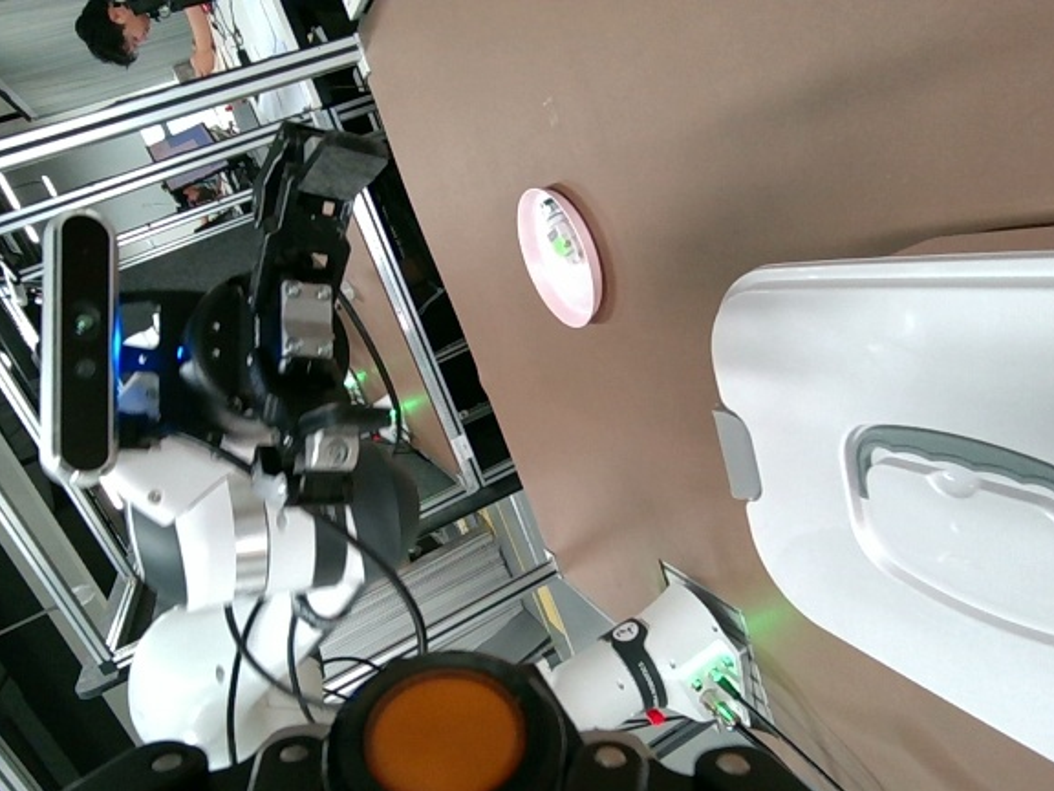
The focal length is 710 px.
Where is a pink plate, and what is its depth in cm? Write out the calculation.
Location: (557, 246)
Endpoints: (538, 190), (583, 325)
Apparent span = sqrt((583 - 538)**2 + (325 - 190)**2) = 142 px
Actual span ~ 17.7 cm
Distance = focal length * actual span / apparent span = 710 * 17.7 / 142 = 88.5 cm
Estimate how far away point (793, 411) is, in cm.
39.0
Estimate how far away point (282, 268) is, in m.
0.33
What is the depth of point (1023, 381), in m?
0.27
